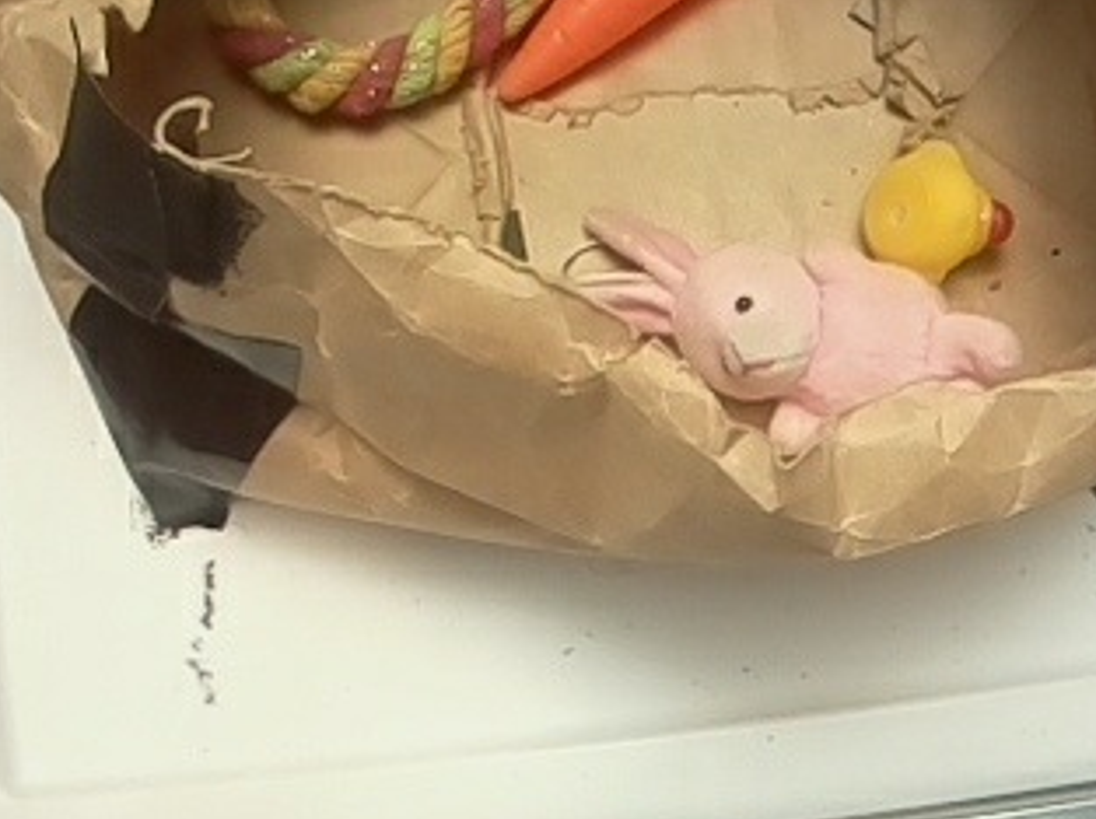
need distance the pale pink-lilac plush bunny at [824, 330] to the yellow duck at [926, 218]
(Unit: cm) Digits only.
3.8
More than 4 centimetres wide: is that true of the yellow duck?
No.
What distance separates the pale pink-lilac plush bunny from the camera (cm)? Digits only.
27.7
